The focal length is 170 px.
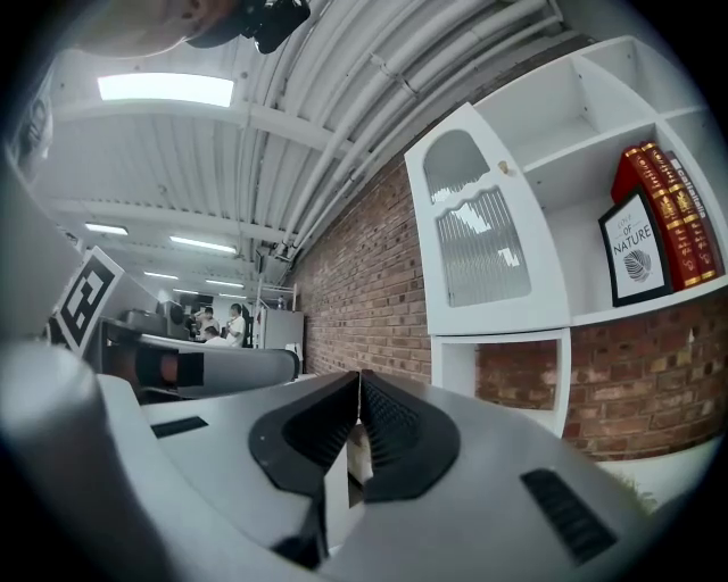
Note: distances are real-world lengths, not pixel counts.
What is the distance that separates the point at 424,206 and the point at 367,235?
85.2 centimetres

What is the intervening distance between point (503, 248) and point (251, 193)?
2585 mm

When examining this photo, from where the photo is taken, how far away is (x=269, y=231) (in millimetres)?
2582

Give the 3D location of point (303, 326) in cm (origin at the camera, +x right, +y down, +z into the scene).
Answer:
(-82.1, 51.2, 217.4)

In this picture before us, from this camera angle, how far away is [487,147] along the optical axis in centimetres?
29.3

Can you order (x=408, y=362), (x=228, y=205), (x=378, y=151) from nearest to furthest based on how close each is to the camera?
(x=408, y=362)
(x=378, y=151)
(x=228, y=205)

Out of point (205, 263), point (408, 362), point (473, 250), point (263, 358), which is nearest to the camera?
point (263, 358)

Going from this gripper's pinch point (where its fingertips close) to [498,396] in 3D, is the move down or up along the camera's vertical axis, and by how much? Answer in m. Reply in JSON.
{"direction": "down", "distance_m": 0.329}

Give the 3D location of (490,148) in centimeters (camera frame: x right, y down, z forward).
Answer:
(30.1, -33.6, 28.7)

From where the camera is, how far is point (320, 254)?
7.073 ft

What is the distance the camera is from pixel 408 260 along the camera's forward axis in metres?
0.913

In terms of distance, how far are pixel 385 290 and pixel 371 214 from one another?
25.25 inches

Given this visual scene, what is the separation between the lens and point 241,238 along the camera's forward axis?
249.5cm

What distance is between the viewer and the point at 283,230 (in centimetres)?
270.7

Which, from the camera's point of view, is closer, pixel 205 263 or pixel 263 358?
pixel 263 358

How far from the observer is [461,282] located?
14.11 inches

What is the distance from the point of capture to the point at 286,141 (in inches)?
48.90

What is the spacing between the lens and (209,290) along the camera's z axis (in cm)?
325.6

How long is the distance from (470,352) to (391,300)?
55.1 cm

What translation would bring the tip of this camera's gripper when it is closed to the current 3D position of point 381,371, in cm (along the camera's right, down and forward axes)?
(10.7, 44.8, 86.8)

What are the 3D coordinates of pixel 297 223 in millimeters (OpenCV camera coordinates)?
(-914, -879, 2152)

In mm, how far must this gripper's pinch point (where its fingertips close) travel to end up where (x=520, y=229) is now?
374

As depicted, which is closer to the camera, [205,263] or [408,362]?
[408,362]

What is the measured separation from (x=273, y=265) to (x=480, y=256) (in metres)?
3.813

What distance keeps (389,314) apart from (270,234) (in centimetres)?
259.5

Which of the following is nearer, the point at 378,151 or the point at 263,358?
the point at 263,358

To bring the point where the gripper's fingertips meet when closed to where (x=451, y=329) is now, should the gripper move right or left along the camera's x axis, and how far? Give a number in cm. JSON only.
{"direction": "right", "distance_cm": 20.1}
